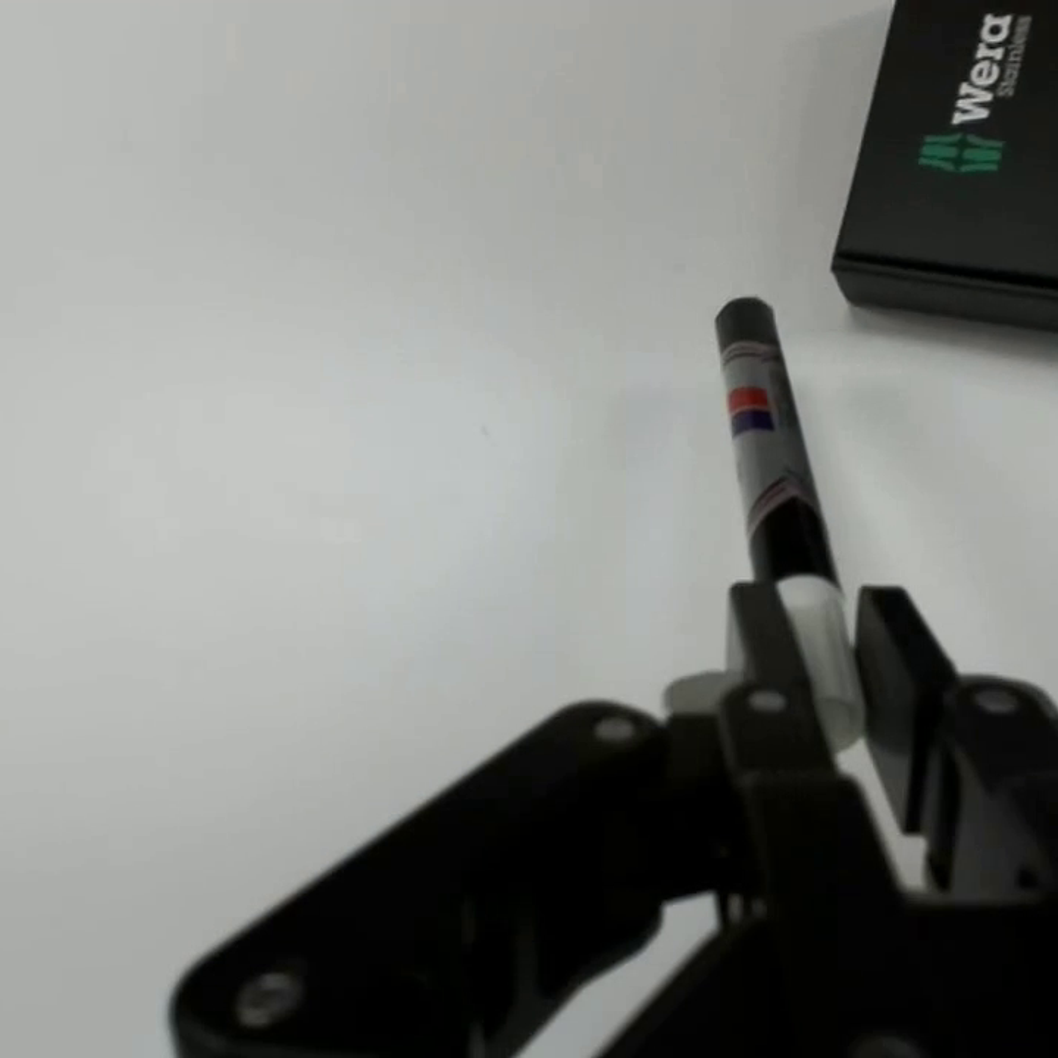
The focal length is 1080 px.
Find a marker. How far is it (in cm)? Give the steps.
Position in the image: (792, 556)
Endpoints: (747, 533), (821, 517)
Span in pixels = sqrt((821 - 747)^2 + (533 - 517)^2) = 76 px
Actual span: about 1.5 cm
Depth = focal length * actual span / span in pixels = 1080 * 1.5 / 76 = 21.3 cm
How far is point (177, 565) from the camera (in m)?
0.38
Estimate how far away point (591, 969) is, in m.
0.12
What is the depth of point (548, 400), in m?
0.35
